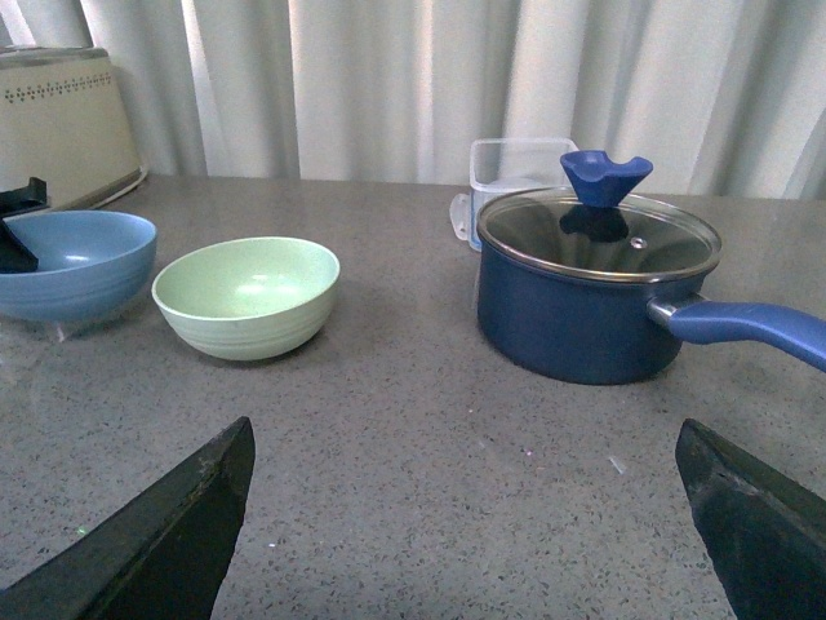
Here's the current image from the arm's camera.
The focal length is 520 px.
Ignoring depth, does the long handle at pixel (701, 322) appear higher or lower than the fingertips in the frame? In the frame, the long handle at pixel (701, 322) appears higher than the fingertips.
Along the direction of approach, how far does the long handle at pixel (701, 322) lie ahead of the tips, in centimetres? Estimated 16.8cm.
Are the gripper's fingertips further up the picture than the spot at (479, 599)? Yes.
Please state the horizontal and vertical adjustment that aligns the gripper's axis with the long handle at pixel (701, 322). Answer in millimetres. Go 151mm to the right and 75mm down.
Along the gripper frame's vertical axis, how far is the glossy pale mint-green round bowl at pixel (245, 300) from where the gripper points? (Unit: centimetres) Go 13.6cm down.
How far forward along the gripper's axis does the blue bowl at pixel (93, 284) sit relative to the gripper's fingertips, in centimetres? 24.0cm along the approach axis.
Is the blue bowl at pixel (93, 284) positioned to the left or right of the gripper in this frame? Easy: left.
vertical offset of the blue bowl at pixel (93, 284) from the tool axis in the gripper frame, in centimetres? It's 8.8cm down.
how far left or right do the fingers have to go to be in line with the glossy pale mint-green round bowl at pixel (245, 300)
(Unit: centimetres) 15.1cm to the left, approximately.
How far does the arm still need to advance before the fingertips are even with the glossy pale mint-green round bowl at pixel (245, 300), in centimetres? About 30.7cm.
